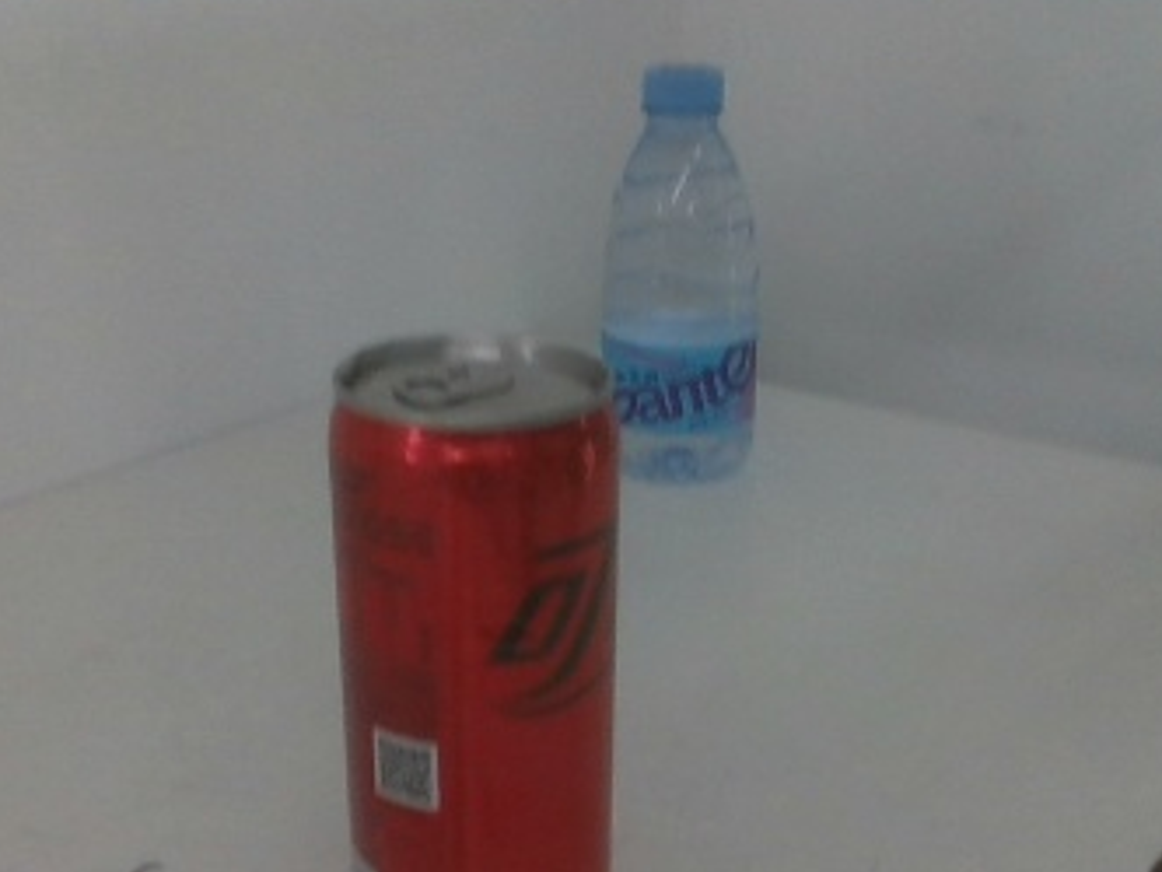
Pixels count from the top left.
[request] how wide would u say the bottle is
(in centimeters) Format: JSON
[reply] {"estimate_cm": 6.0}
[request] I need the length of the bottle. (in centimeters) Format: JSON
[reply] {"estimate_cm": 16.1}
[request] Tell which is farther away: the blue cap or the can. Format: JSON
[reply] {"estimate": "blue cap"}
